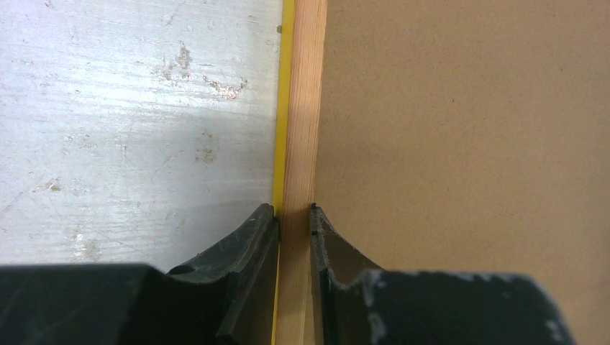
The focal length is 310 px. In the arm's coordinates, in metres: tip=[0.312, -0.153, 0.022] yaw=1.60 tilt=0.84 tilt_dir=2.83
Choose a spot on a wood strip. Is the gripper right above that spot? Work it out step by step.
Wood strip: at (295, 223)
Where the gripper would land: (292, 211)
Offset right in the picture ≈ 0.000 m
Offset up in the picture ≈ -0.004 m
Picture right, in the arm's axes = (cos(yaw), sin(yaw)) = (cos(1.60), sin(1.60)) = (-0.029, 1.000)
Picture up, in the arm's axes = (-sin(yaw), cos(yaw)) = (-1.000, -0.029)
Move = offset right · picture right + offset up · picture up = 0.000 · (-0.029, 1.000) + (-0.004) · (-1.000, -0.029) = (0.004, 0.000) m
Target = tip + move = (0.312, -0.153) + (0.004, 0.000) = (0.316, -0.153) m
Distance to move = √(0.004² + 0.000²) = 0.004 m
Lined up (within 0.02 m)? 0.004 < 0.02, so yes
